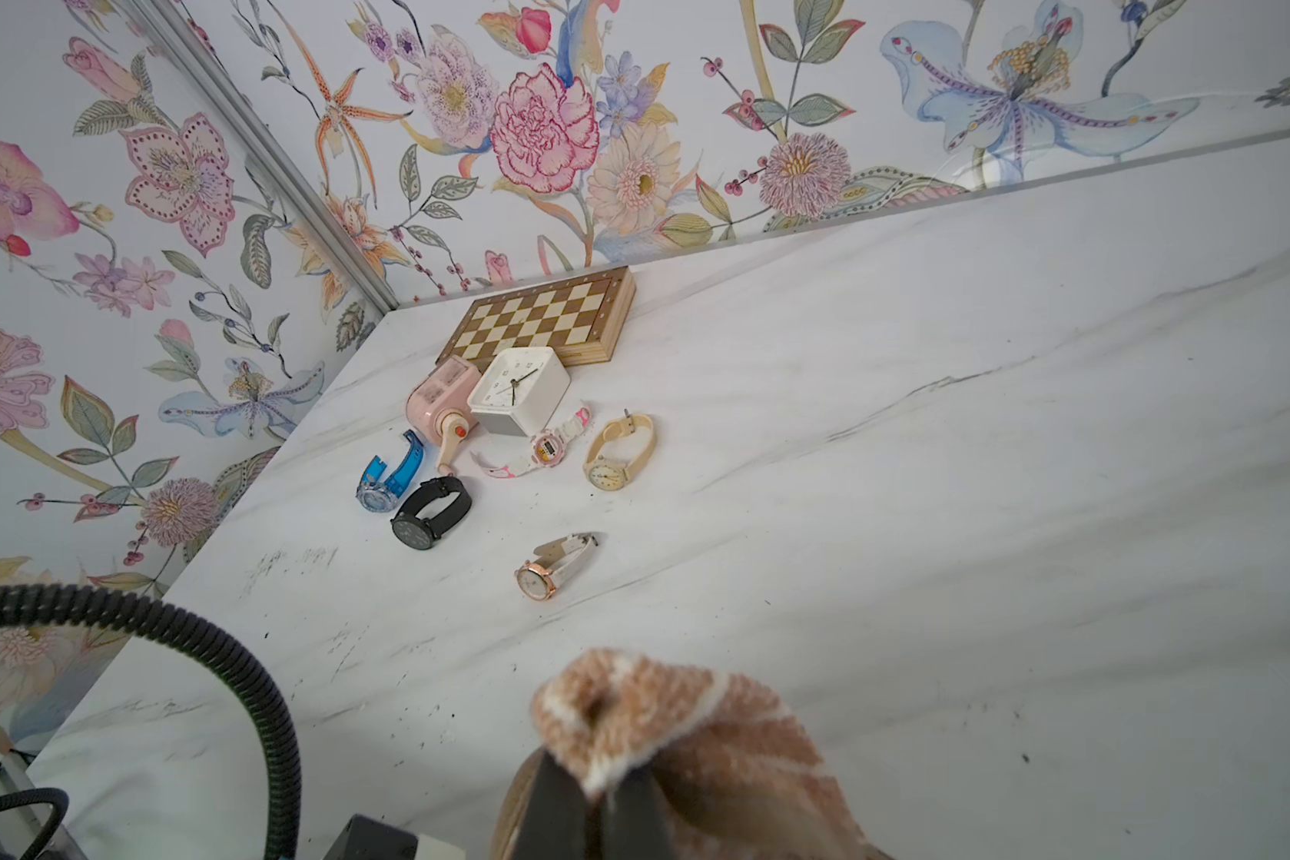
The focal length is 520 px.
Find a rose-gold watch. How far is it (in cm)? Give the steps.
Location: (540, 574)
Endpoints: (525, 594), (579, 533)
Span in pixels = √((579 - 525)² + (594 - 533)²) = 81 px
Actual span ≈ 6.1 cm
Distance = focal length × actual span / span in pixels = 520 × 6.1 / 81 = 39.2 cm
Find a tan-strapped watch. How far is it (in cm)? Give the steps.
Location: (607, 472)
Endpoints: (596, 486), (645, 415)
Span in pixels = √((645 - 596)² + (486 - 415)²) = 86 px
Actual span ≈ 7.8 cm
Distance = focal length × actual span / span in pixels = 520 × 7.8 / 86 = 47.2 cm
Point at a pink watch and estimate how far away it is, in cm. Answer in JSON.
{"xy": [545, 453], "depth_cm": 48.2}
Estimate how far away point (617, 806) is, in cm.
6.9
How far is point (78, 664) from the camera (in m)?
0.644
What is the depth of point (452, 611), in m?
0.432
